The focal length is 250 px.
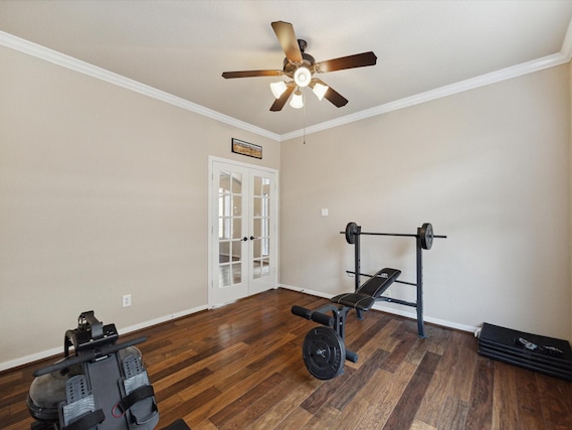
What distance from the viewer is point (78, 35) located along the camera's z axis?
2.11m

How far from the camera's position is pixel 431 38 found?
2021 mm

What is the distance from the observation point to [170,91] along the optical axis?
2976mm

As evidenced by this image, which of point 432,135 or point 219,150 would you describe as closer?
point 432,135

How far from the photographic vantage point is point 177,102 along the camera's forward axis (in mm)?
3144

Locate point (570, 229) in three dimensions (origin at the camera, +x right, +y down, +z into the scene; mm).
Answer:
(2507, 123, 2121)

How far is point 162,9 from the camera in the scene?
72.0 inches

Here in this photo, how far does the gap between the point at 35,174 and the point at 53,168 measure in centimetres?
13

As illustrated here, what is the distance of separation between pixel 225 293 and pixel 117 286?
1.36 metres

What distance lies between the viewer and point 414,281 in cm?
297

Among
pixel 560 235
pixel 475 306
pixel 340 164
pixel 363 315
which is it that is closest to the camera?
pixel 560 235

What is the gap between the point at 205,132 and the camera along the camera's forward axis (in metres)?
3.44

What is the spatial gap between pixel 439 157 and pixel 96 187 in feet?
12.0

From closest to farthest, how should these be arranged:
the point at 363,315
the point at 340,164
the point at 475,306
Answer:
the point at 475,306 → the point at 363,315 → the point at 340,164

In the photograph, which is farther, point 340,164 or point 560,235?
point 340,164

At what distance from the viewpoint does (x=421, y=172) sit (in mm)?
2931

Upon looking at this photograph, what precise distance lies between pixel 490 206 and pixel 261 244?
3.07m

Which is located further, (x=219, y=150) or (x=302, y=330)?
(x=219, y=150)

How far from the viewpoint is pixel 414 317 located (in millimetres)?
3002

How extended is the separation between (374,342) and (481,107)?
2.66 m

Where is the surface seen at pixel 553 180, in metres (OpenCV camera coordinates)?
(2.45, -0.31, 2.21)

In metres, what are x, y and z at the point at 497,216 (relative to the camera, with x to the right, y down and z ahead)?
(2.13, 0.01, 2.46)

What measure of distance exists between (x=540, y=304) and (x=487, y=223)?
85cm
